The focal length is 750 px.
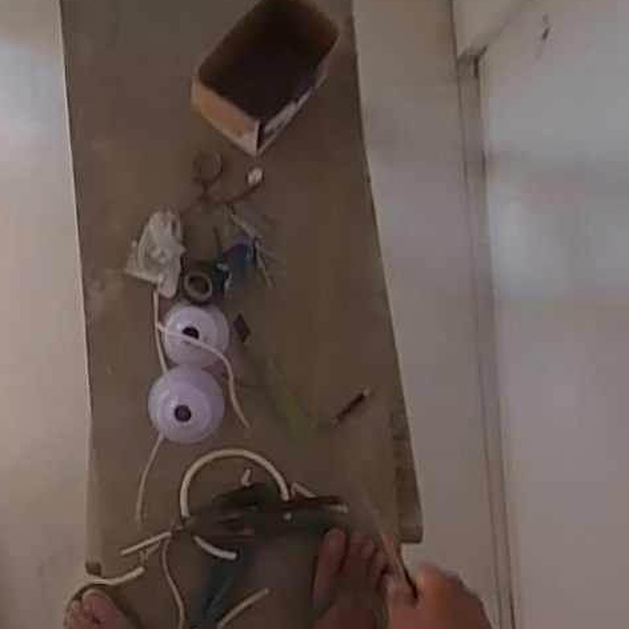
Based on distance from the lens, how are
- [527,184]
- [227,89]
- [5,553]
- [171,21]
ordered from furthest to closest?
[5,553] > [527,184] > [171,21] > [227,89]

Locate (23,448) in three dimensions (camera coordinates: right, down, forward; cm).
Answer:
(-90.8, 41.8, 225.9)

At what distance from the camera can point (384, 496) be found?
100.7 centimetres

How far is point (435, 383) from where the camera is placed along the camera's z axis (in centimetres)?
236.1

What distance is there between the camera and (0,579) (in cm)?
225.5

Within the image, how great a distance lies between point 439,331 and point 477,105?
0.659 meters

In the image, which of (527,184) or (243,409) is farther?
(527,184)

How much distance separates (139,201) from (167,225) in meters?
0.072

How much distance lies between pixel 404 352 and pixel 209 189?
149.2cm

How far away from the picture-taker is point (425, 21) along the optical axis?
7.055 ft

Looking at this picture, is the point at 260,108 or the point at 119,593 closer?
the point at 260,108

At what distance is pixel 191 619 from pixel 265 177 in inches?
23.61

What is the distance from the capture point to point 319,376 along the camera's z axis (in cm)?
101.8

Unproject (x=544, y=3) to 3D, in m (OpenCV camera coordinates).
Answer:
(0.488, -0.677, 1.703)

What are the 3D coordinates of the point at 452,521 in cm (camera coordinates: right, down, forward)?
(39.3, 60.7, 233.6)

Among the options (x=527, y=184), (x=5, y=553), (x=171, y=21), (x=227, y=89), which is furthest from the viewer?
(x=5, y=553)

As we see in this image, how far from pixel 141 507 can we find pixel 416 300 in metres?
1.508

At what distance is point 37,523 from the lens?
7.469 ft

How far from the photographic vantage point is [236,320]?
3.271ft

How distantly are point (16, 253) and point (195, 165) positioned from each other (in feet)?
4.796

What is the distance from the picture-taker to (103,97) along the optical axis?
3.189ft

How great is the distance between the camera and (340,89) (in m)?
0.991

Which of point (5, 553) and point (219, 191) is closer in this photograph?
point (219, 191)
